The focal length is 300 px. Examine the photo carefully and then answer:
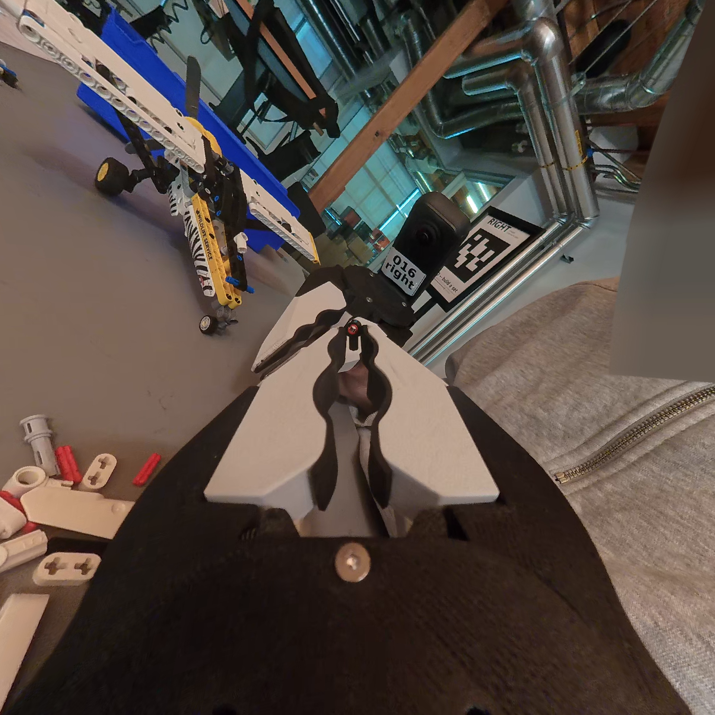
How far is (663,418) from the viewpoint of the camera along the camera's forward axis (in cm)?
18.5

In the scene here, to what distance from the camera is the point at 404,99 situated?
2.45m

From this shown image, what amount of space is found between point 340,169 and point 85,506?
302.6 centimetres

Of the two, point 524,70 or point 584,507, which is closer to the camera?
point 584,507

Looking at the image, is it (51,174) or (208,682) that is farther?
(51,174)

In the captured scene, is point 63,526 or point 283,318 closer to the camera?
point 63,526

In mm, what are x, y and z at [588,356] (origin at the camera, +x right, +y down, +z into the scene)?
(190, 0, 247)

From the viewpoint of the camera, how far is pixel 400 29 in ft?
10.04

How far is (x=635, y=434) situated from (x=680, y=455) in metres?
0.02

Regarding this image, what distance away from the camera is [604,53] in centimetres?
214.0

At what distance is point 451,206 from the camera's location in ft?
0.71

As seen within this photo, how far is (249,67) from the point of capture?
1.29 m

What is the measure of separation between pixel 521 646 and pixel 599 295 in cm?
33.4

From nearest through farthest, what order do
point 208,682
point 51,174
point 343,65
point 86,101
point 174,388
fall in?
point 208,682 → point 174,388 → point 51,174 → point 86,101 → point 343,65

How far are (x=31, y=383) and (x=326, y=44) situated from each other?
695.7 centimetres

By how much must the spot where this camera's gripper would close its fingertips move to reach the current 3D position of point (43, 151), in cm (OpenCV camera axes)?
(-25.5, -15.3, 9.0)

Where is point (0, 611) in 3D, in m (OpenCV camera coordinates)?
(-0.094, 0.067, 0.079)

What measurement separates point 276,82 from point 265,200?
177.8 cm

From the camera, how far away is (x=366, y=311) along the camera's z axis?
0.24m

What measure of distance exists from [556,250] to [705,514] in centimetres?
326.3

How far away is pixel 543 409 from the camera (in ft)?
0.78

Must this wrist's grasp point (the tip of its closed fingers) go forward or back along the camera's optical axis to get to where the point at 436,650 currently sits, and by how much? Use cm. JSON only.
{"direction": "back", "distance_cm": 11.1}

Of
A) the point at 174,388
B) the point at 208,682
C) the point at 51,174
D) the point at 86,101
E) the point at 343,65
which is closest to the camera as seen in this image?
the point at 208,682

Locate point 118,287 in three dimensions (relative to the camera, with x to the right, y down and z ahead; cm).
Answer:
(-15.9, -4.6, 19.9)

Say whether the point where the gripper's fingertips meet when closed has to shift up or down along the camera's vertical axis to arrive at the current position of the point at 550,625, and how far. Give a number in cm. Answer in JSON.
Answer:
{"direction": "down", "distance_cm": 5.3}

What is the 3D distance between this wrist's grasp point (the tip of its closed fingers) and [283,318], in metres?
0.06

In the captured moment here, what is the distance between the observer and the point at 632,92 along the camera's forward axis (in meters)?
1.86
